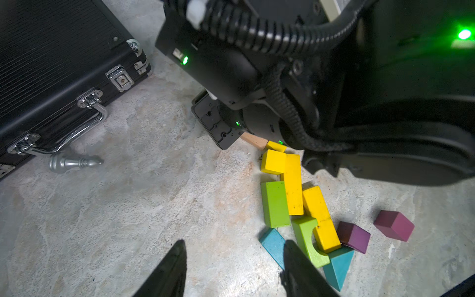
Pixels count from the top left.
Q1. State the lateral offset of the blue block at x=335, y=270 with respect to the gripper tips.
A1. Right 14.0cm

Q2. The small yellow block at x=274, y=159 — left of the gripper or not? Yes or no?
A2. No

Q3. How far must I push the gripper forward so the fingertips line up with the blue block at x=335, y=270?
A3. 7.3cm

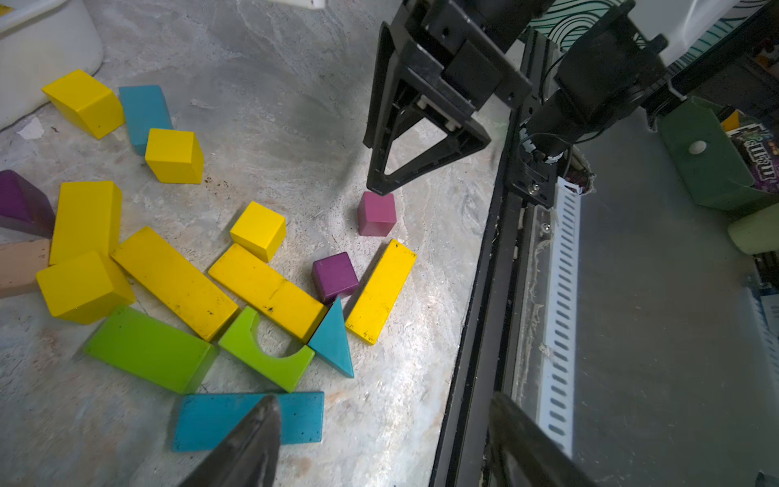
Q4. State the lateral offset of the yellow block at x=87, y=104 with respect to the gripper tips.
A4. Left 22.6cm

Q5. How far must I push the gripper forward so the fingertips line up with the yellow block at x=87, y=104?
A5. 17.1cm

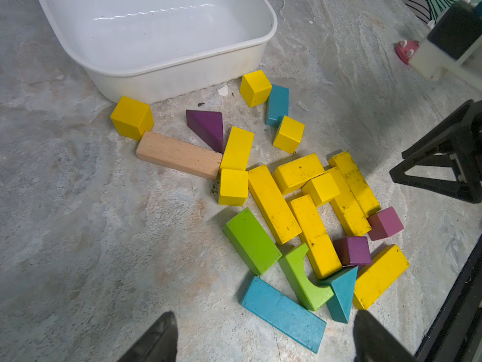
Q6. State the lateral offset of the purple triangle at x=204, y=123 with respect to the gripper tips.
A6. Left 7.1cm

Q7. How far must I push the gripper forward so the fingertips line up with the teal block at x=264, y=301?
A7. 9.2cm

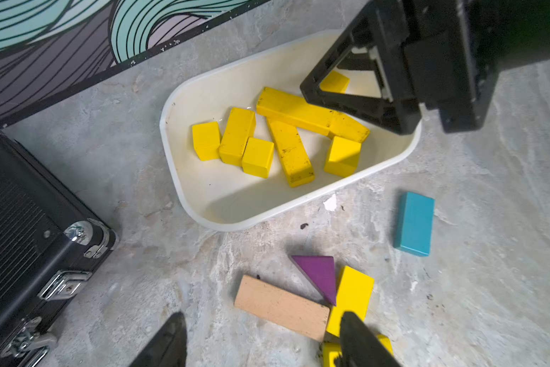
Q8. State the lateral offset of the yellow cube at x=258, y=157 with respect to the gripper tips.
A8. Left 0.4cm

Q9. How far must I push the gripper forward so the fingertips line up with the white tub at x=227, y=199?
A9. 17.9cm

